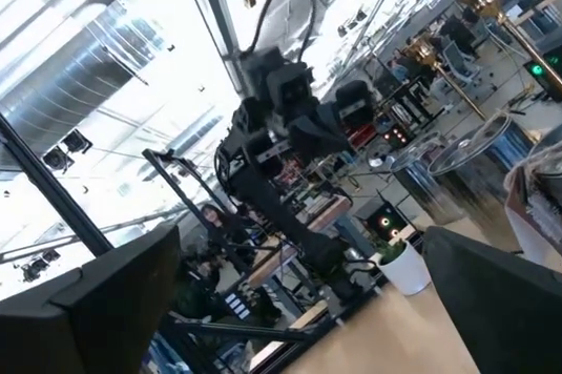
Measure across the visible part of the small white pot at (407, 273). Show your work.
Physical size ≈ 7.3 cm
Edges: (396, 258), (423, 288)
Size in pixels = √((423 - 396)² + (288 - 258)²) = 40 px
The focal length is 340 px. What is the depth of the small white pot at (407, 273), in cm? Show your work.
Depth = focal length × physical size / size in pixels = 340 × 7.3 / 40 = 62.0 cm
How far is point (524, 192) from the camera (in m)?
0.166
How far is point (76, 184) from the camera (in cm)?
446.8
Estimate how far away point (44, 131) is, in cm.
283.7
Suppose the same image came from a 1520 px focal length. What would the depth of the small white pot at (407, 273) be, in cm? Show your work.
Depth = focal length × physical size / size in pixels = 1520 × 7.3 / 40 = 277.4 cm
